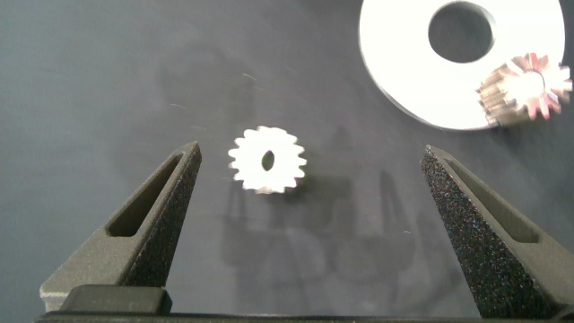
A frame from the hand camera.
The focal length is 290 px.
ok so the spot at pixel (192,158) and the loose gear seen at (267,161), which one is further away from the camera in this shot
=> The loose gear seen at (267,161)
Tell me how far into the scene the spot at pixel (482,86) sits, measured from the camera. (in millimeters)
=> 190 mm
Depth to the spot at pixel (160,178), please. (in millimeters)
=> 99 mm
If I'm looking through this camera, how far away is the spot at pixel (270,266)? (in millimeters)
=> 198 mm
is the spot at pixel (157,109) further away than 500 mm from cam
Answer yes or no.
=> No
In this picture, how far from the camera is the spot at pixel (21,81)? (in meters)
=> 0.211 m
